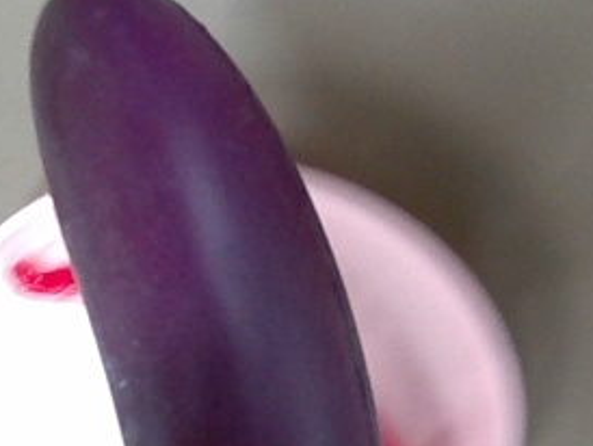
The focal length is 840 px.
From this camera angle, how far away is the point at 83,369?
0.974 feet

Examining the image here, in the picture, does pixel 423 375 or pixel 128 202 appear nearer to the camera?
pixel 128 202

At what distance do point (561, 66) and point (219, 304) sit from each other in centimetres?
17.4

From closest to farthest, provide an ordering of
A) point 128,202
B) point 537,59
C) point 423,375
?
point 128,202 → point 537,59 → point 423,375

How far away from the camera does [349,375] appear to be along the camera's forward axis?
0.404 feet

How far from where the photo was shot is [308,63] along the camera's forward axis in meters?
0.258

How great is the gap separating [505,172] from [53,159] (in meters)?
0.171

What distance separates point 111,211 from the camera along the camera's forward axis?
0.392 ft

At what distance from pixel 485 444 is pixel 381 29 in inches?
5.50

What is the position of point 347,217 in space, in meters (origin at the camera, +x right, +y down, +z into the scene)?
(0.015, -0.001, 0.254)

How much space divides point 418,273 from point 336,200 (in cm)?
3.5

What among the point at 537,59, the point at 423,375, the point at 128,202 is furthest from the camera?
the point at 423,375

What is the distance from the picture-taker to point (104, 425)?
306 millimetres

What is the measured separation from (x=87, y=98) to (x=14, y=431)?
216 millimetres

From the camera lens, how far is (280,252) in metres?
0.119

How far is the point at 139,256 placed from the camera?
0.118 m

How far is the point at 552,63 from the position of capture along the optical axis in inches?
9.96

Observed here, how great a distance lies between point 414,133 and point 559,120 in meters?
0.044

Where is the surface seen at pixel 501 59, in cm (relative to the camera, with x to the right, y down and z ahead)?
(6.1, -4.8, 25.3)

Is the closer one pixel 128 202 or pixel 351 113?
pixel 128 202

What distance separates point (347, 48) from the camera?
25.6 cm

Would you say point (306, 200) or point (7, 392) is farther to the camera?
point (7, 392)

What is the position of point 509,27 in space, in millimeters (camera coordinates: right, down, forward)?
(62, -56, 250)
